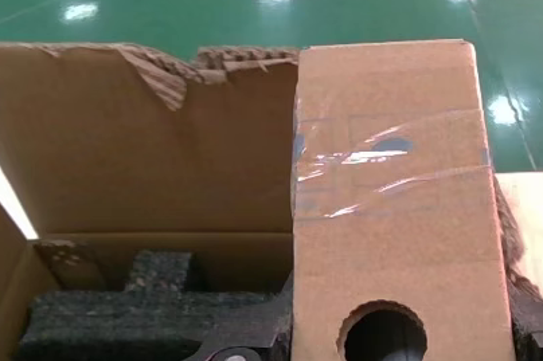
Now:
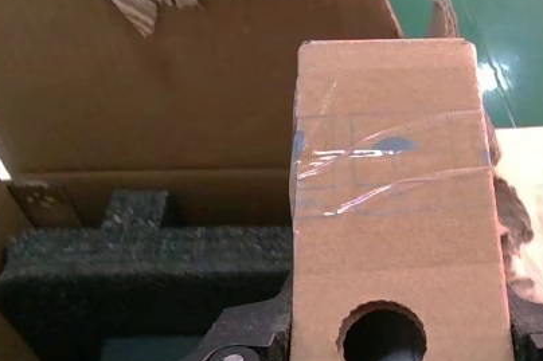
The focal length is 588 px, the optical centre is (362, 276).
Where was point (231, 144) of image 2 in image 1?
[255, 210]
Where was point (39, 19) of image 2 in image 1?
[74, 94]
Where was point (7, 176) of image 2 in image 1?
[34, 236]
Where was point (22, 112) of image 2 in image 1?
[52, 177]
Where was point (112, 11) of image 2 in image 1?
[144, 88]
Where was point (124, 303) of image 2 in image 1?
out of view
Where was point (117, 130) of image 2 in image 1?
[144, 196]
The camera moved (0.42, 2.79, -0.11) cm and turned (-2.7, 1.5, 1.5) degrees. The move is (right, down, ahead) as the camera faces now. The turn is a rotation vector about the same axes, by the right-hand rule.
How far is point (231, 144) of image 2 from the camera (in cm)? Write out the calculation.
In image 1: (255, 210)
Lens distortion: small
With the camera's turn undone = (255, 210) rotated by (2.7, -1.5, -1.5) degrees = (236, 184)
Parallax in y = 184 - 144 = 40 px
Pixels from centre = 184 - 276 = -92 px
Depth = (focal length * move down - pixels from centre * move ahead) / parallax = (588 * 2.79 - (-92) * (-0.11)) / 40 = (1640.52 - 10.12) / 40 = 1630.4 / 40 = 40.8 cm
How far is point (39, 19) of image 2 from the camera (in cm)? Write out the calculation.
In image 1: (74, 94)
Lens distortion: small
With the camera's turn undone = (74, 94) rotated by (2.7, -1.5, -1.5) degrees = (45, 69)
Parallax in y = 69 - 19 = 50 px
Pixels from centre = 69 - 276 = -207 px
Depth = (focal length * move down - pixels from centre * move ahead) / parallax = (588 * 2.79 - (-207) * (-0.11)) / 50 = (1640.52 - 22.77) / 50 = 1617.75 / 50 = 32.4 cm
